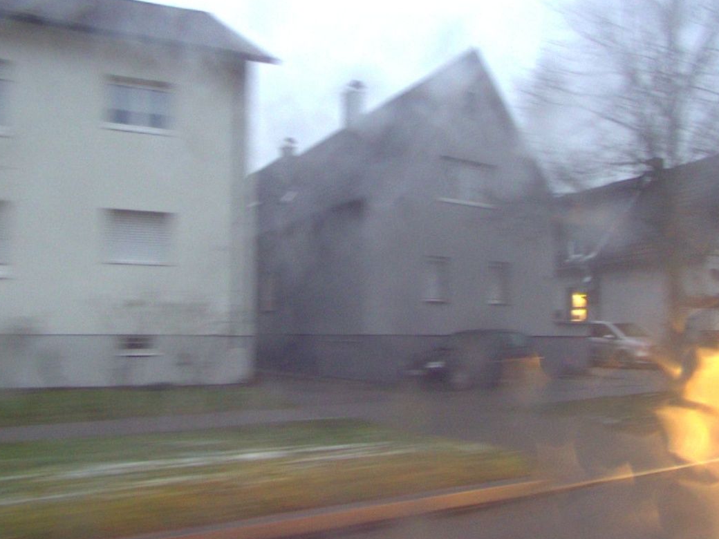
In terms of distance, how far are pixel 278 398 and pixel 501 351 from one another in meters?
6.62

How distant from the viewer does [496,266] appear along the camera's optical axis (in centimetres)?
2081

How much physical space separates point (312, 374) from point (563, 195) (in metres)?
7.83

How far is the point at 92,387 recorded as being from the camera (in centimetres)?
1250

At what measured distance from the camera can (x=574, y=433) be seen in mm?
9620

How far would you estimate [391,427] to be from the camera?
29.8 feet

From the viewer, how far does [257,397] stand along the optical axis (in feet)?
41.1

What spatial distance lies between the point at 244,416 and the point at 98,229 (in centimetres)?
640

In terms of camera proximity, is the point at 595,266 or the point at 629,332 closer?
the point at 629,332

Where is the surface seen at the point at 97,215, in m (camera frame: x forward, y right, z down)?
(14.08, -5.52, -1.09)

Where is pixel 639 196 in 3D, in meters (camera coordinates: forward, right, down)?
(15.27, 5.98, -1.48)

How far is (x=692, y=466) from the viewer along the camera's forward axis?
804 centimetres

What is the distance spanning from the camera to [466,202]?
20.0m

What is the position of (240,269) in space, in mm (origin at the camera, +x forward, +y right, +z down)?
(15429, -2726, -3)

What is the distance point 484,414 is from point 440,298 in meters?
8.15

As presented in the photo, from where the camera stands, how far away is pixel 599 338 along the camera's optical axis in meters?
28.0

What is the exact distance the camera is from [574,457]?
809 centimetres

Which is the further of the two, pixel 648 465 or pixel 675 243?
pixel 675 243

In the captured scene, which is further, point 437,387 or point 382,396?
point 437,387

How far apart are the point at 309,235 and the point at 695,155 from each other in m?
11.3

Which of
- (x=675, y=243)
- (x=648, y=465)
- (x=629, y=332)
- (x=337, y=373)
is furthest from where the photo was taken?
(x=629, y=332)

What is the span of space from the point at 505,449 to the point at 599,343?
21751mm

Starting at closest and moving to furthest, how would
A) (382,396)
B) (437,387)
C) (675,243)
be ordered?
(382,396) → (675,243) → (437,387)
